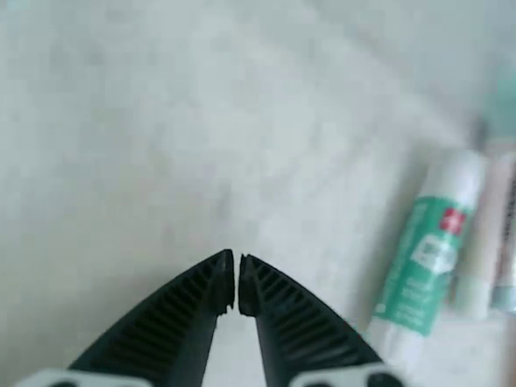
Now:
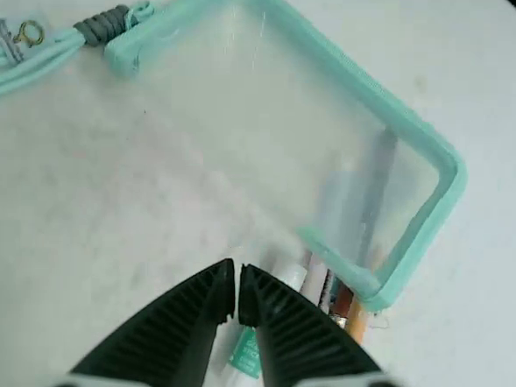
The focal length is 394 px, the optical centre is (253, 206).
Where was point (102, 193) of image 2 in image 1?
[169, 79]
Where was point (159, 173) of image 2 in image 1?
[246, 51]
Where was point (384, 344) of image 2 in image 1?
out of view
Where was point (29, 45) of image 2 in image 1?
out of view
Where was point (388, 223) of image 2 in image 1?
out of view
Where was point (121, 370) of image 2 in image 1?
on the gripper
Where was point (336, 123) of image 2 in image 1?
out of view
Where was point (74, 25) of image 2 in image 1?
out of view
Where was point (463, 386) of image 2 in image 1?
out of view
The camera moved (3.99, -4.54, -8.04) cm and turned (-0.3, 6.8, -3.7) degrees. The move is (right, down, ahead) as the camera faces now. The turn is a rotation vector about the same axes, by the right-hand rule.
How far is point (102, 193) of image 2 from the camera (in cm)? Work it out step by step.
Match in image 1: (169, 79)
Lens distortion: small
With the camera's turn undone = (169, 79) rotated by (0.3, -6.8, 3.7) degrees = (127, 66)
Disparity in y = 66 − 193 = -127 px
Pixels from centre = 66 − 206 = -140 px
Depth = (focal length × move down − pixels from centre × move ahead) / disparity = (394 × (-4.54) − (-140) × (-8.04)) / (-127) = (-1788.76 − 1125.6) / (-127) = -2914.36 / (-127) = 22.9 cm
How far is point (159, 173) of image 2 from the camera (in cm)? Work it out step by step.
Match in image 1: (246, 51)
Lens distortion: small
With the camera's turn undone = (246, 51) rotated by (0.3, -6.8, 3.7) degrees = (209, 46)
Disparity in y = 46 − 173 = -127 px
Pixels from centre = 46 − 206 = -160 px
Depth = (focal length × move down − pixels from centre × move ahead) / disparity = (394 × (-4.54) − (-160) × (-8.04)) / (-127) = (-1788.76 − 1286.4) / (-127) = -3075.16 / (-127) = 24.2 cm
